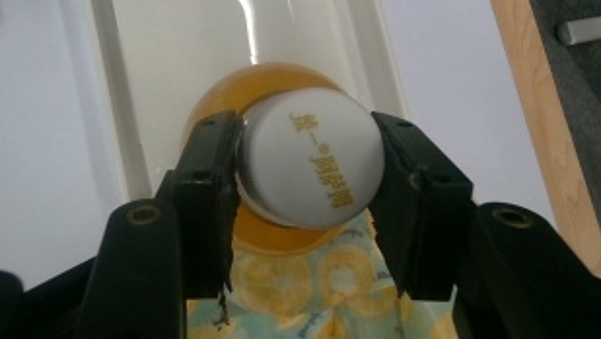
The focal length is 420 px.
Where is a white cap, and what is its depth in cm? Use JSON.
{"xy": [310, 147], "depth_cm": 9.0}
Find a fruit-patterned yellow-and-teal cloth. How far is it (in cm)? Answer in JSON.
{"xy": [316, 308], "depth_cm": 25.0}
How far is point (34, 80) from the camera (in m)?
0.279
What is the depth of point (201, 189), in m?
0.074
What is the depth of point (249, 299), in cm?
22.1
